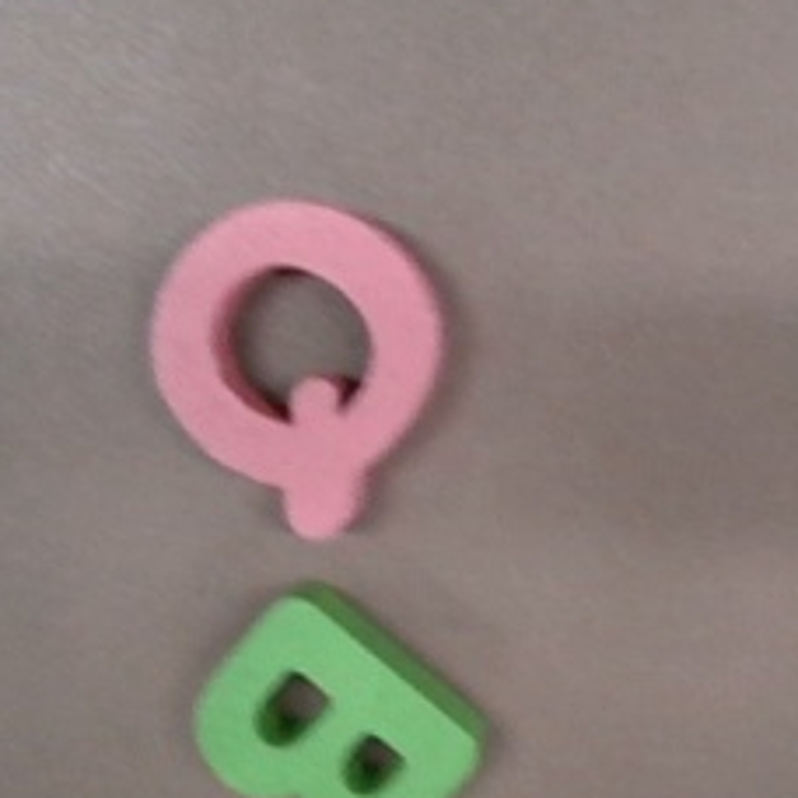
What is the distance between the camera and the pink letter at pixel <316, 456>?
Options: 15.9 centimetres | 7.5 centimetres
15.9 centimetres
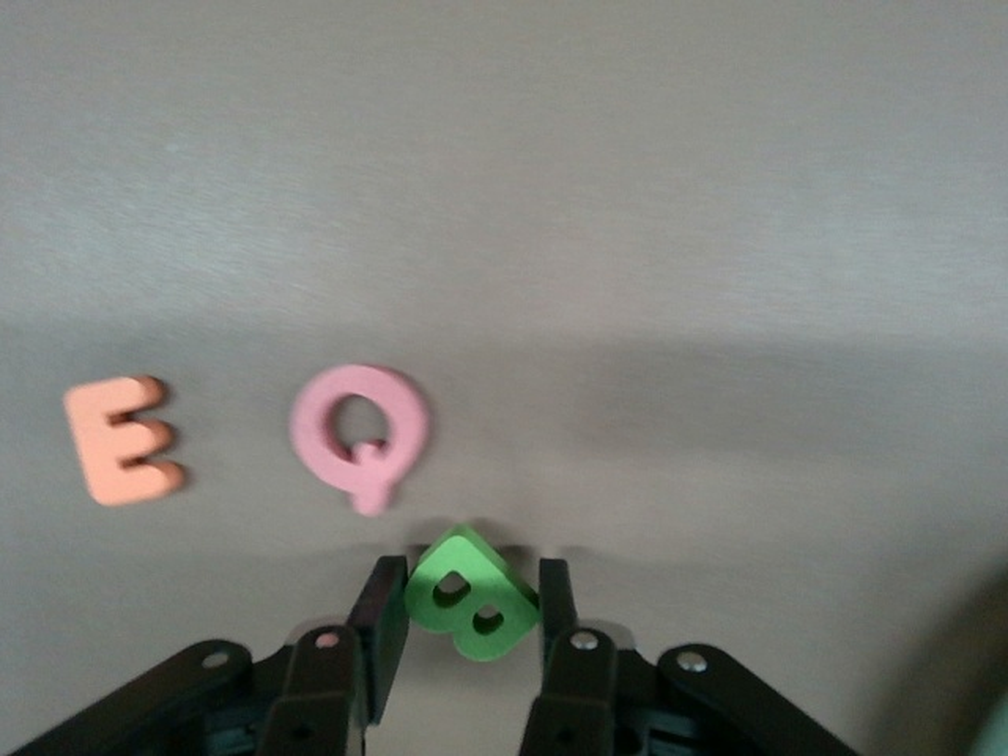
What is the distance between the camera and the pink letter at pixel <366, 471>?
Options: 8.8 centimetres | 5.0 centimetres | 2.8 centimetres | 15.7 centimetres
15.7 centimetres
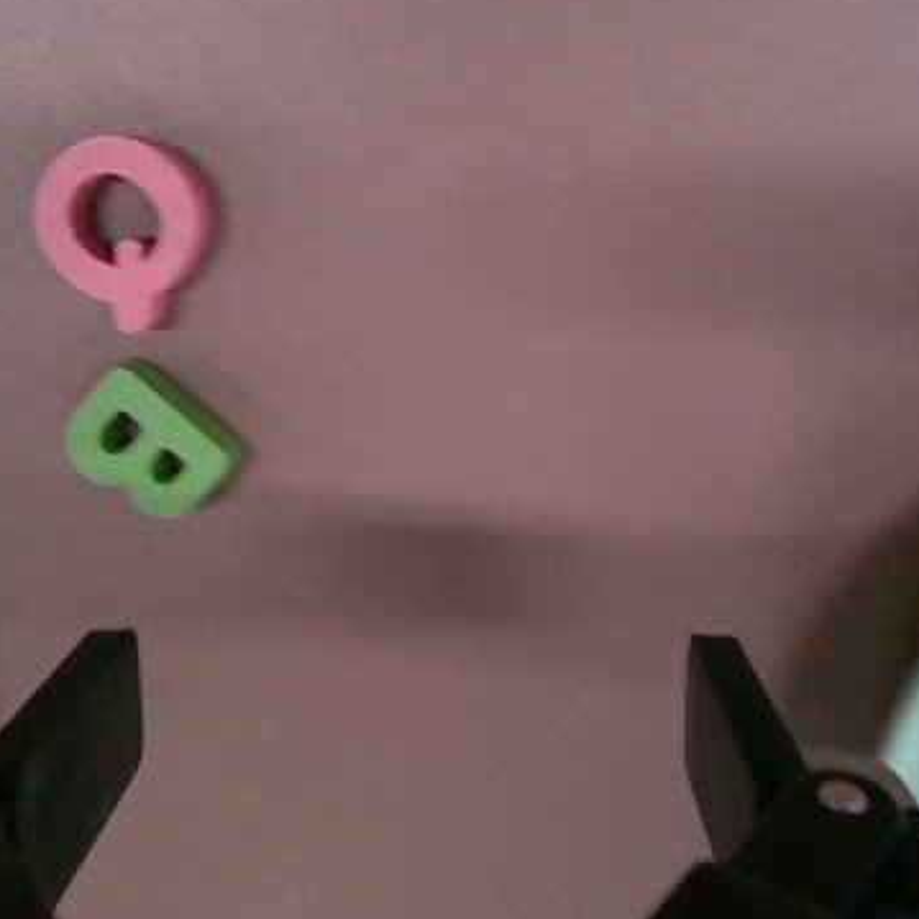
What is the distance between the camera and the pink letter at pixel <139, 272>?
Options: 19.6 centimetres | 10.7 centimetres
19.6 centimetres
